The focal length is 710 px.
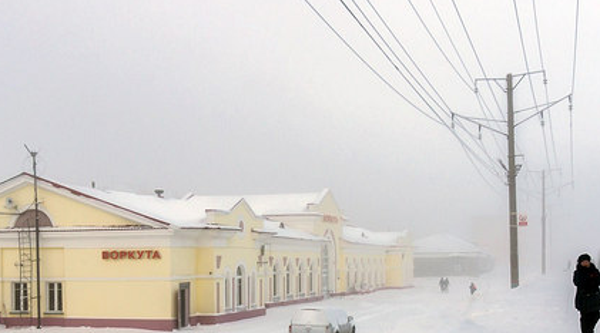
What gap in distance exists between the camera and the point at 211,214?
35.4 meters

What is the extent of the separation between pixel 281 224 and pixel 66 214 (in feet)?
68.0

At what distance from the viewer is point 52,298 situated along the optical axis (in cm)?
3498

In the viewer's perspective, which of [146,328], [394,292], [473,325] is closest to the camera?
[473,325]

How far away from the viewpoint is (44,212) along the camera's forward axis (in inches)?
1387

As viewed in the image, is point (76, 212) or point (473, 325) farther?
point (76, 212)

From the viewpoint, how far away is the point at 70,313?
34.4 m

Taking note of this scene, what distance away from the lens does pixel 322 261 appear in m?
56.9

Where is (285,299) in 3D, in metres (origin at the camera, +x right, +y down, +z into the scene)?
(-0.93, 8.95, 47.51)

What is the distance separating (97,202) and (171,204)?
6006 millimetres

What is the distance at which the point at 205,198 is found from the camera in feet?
178

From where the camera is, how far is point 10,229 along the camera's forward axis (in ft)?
116

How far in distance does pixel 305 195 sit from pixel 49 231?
28.1 m

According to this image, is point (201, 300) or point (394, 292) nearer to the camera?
point (201, 300)

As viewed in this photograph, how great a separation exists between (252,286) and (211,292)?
4.90 meters

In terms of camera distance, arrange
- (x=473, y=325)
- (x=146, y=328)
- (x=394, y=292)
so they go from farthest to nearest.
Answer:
1. (x=394, y=292)
2. (x=146, y=328)
3. (x=473, y=325)

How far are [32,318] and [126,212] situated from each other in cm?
728

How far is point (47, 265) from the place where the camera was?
34908 millimetres

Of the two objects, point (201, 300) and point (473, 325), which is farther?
point (201, 300)

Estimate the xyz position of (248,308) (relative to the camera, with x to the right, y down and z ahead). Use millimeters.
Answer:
(-2768, 7744, 38796)

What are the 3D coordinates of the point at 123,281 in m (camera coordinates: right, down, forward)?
(-8.05, 5.29, 33.37)

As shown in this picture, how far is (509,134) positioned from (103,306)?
20253 mm

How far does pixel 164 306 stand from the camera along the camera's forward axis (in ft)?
107
